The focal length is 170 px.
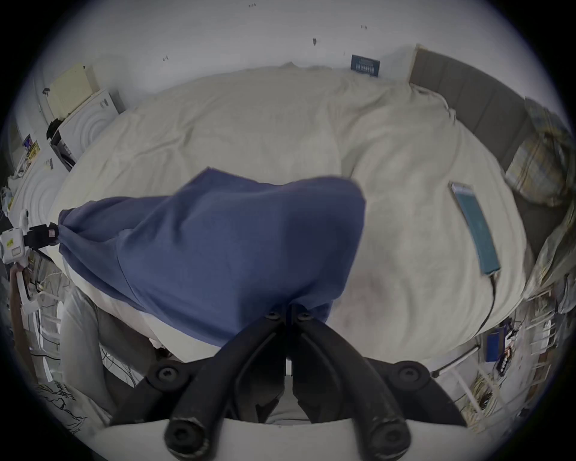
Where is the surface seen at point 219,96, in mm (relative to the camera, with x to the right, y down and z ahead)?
(-203, -396, 373)

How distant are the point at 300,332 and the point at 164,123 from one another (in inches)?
21.48

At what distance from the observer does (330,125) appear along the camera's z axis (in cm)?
23.5

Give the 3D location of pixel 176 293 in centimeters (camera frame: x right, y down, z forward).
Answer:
(-10.7, 6.0, 13.3)

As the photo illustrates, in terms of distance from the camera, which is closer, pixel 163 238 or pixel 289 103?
pixel 163 238

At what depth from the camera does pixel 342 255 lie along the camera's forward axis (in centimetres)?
14.5

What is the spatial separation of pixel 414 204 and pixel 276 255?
0.185m

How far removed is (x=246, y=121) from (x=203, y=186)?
171 mm

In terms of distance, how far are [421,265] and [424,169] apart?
17.1cm

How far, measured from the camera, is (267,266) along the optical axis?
136mm

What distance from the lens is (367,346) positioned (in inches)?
4.62

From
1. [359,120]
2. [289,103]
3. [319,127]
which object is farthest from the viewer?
[289,103]

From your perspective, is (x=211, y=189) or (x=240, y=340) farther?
(x=211, y=189)

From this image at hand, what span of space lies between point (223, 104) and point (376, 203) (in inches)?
16.30

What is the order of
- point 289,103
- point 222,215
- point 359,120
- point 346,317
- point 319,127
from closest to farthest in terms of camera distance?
point 346,317
point 222,215
point 319,127
point 359,120
point 289,103

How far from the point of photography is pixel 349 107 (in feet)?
0.957

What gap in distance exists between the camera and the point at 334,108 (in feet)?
0.946

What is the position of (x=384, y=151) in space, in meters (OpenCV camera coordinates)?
(0.152, -0.124, 0.221)

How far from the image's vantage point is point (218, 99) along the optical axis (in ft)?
1.169

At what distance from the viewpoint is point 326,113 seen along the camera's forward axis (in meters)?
0.276

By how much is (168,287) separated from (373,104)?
0.507 meters

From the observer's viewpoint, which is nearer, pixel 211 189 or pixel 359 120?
pixel 211 189

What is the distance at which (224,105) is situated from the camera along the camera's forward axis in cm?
32.8
